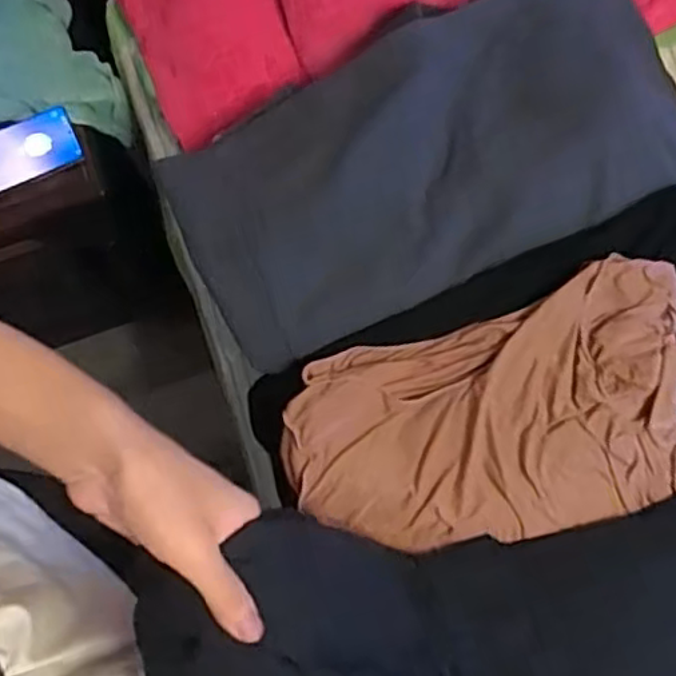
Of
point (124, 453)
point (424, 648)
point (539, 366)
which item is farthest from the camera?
point (539, 366)

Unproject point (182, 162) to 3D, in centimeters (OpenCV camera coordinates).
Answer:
(-14.4, -16.3, 69.2)

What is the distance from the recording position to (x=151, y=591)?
567 mm

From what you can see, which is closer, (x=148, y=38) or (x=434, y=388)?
(x=434, y=388)

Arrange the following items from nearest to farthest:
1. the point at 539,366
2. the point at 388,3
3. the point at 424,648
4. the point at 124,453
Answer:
the point at 124,453 → the point at 424,648 → the point at 539,366 → the point at 388,3

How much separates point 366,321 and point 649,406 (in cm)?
24.4

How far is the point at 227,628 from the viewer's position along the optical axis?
38.0cm

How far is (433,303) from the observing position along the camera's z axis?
2.191ft

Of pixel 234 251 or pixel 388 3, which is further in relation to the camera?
pixel 388 3

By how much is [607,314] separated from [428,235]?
0.167 meters

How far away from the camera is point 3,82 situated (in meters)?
0.809

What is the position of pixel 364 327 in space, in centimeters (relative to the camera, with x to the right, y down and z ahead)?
(2.3, -0.9, 67.2)

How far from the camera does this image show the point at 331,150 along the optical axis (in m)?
0.678

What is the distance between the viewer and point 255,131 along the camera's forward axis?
0.687 m

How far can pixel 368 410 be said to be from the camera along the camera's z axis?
65.3cm

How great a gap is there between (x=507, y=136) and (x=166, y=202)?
1.038 ft

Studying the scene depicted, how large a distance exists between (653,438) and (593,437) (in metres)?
0.052

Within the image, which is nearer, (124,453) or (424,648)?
(124,453)

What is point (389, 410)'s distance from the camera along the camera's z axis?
653mm

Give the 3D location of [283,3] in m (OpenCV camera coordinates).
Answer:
(-0.058, -0.358, 0.794)

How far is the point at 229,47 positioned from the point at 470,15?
0.899 feet

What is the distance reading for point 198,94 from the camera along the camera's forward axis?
2.655 ft

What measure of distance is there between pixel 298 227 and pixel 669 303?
32.4cm
